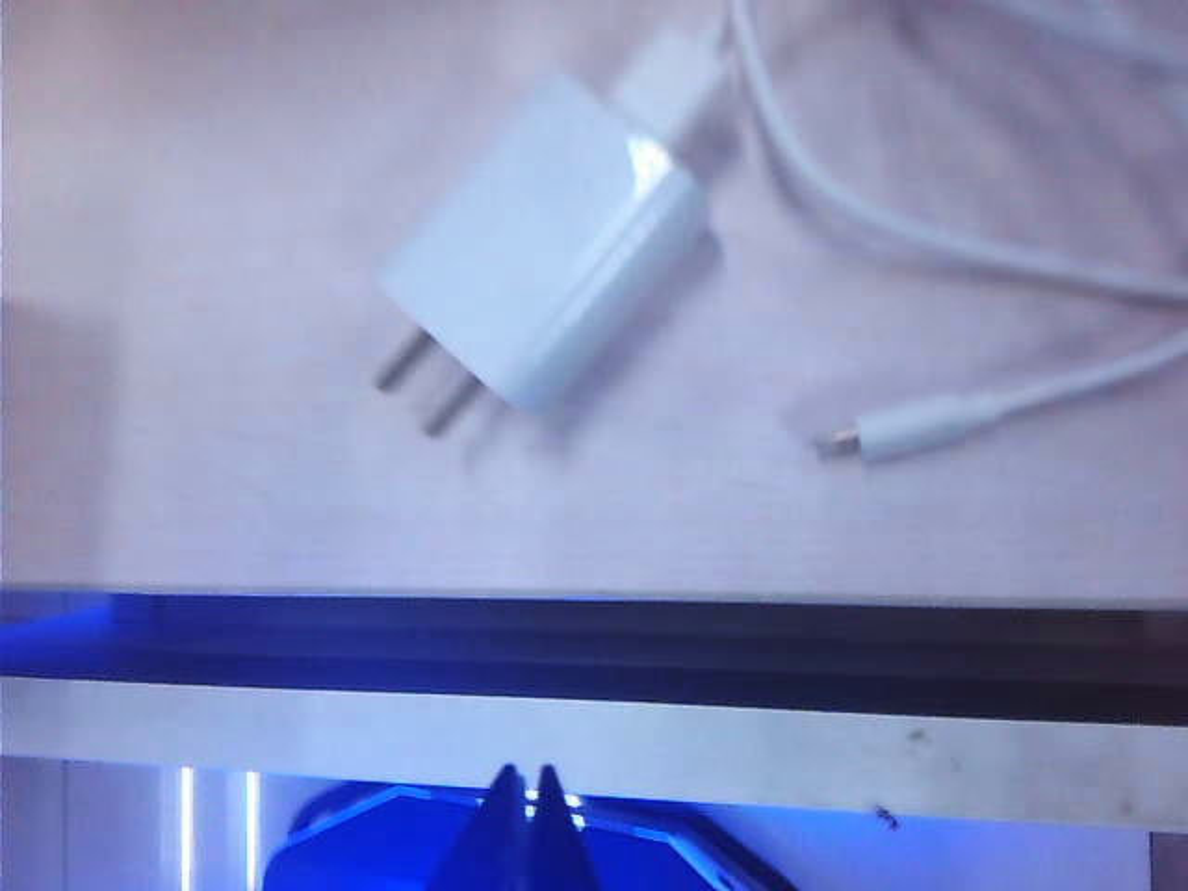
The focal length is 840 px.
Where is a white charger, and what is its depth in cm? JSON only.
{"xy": [533, 260], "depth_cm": 13.7}
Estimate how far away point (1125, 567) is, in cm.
13.9
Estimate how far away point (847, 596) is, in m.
0.15
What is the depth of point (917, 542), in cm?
14.5
